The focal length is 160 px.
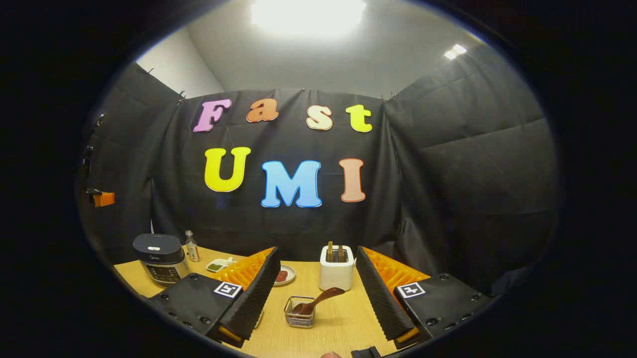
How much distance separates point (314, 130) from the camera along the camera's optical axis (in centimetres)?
108.2

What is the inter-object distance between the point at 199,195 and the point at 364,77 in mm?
2839

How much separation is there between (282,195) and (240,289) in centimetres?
91.4

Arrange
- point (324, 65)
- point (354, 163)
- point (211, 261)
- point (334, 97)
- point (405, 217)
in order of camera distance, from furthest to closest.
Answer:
point (324, 65) → point (334, 97) → point (354, 163) → point (405, 217) → point (211, 261)

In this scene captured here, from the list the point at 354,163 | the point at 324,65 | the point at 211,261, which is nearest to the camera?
the point at 211,261

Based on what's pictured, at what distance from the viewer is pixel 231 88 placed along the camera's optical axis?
2.440m

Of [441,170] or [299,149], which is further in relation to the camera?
[299,149]

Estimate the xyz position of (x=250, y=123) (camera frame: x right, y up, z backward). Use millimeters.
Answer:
(-505, 476, -1007)

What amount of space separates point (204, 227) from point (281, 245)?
541 mm

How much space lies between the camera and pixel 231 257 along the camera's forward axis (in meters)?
0.715

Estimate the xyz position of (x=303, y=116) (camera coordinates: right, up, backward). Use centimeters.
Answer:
(-12.4, 54.5, -108.9)

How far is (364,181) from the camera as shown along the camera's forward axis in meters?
1.063

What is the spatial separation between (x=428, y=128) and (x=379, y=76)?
2.019 m

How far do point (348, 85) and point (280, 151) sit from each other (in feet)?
7.473

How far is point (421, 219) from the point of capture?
771 mm

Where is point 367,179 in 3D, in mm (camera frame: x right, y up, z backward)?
(319, 15, -1070)

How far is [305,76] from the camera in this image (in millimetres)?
2199

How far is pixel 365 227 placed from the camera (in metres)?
1.020

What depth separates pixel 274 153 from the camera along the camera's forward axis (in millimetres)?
997

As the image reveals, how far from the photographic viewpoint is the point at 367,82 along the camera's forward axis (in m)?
2.169

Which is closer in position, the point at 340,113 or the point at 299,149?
the point at 299,149

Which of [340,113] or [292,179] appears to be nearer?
[292,179]

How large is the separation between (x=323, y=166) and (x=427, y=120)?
75.7 cm
